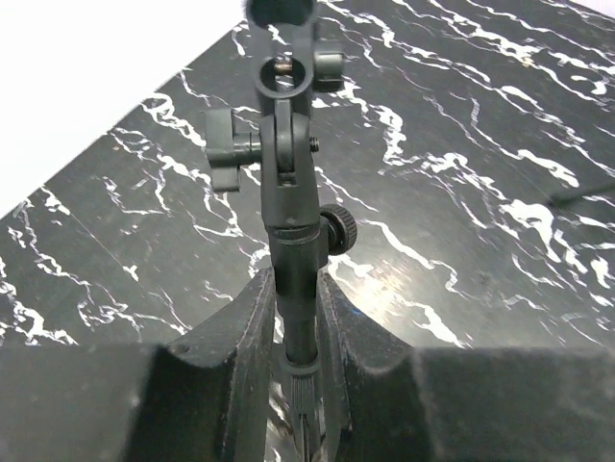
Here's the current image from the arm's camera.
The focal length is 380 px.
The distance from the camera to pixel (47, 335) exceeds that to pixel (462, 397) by 259 millimetres.
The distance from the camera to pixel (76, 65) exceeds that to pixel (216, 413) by 276 millimetres.
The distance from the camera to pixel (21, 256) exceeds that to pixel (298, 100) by 199 millimetres.
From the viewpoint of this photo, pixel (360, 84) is 371 millimetres away.
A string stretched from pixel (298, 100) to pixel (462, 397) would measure 105 millimetres.
